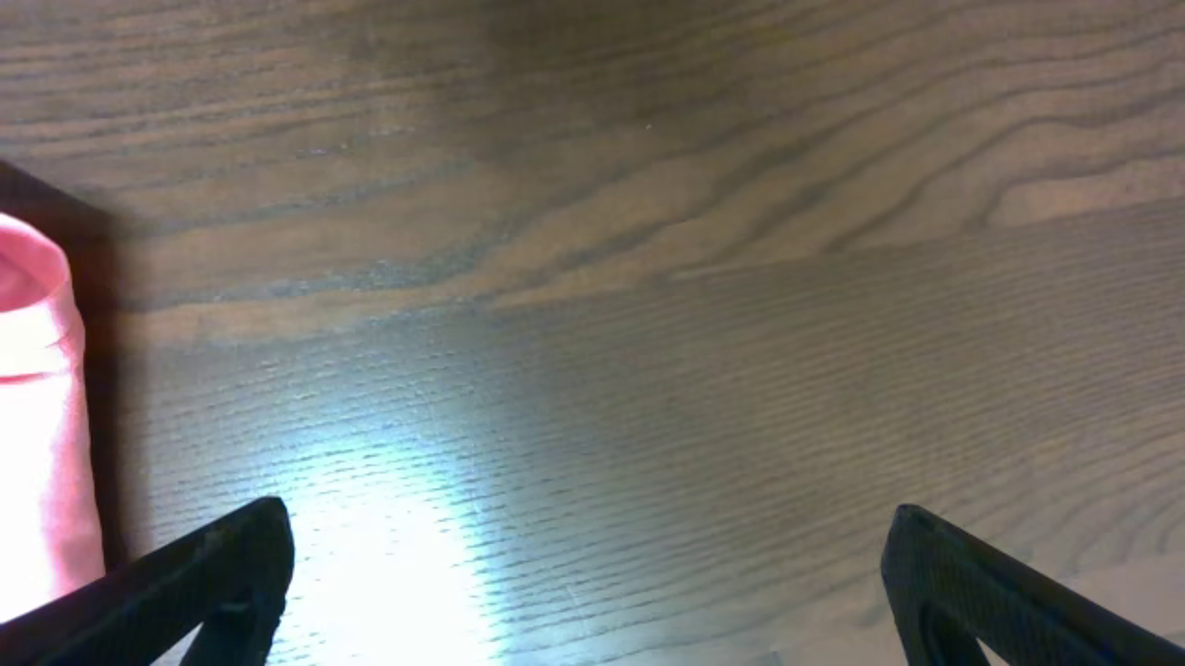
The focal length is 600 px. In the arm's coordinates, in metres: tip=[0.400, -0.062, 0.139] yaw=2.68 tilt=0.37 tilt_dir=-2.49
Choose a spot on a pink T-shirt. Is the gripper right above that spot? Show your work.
Pink T-shirt: pixel (50, 554)
Going straight down, the gripper lands at: (525, 381)
Error right in the image ≈ -0.171 m
Error up in the image ≈ -0.059 m
Image right, in the arm's axes = (cos(yaw), sin(yaw)) = (cos(2.68), sin(2.68)) = (-0.895, 0.445)
Image up, in the arm's axes = (-sin(yaw), cos(yaw)) = (-0.445, -0.895)
Move = error right × image right + error up × image up = -0.171 × (-0.895, 0.445) + (-0.059) × (-0.445, -0.895) = (0.179, -0.023) m
New position = tip + move = (0.400, -0.062) + (0.179, -0.023) = (0.579, -0.085) m
Distance to move = √(0.179² + (-0.023)²) = 0.180 m
Lined up (within 0.02 m)? 0.180 ≥ 0.02, so no
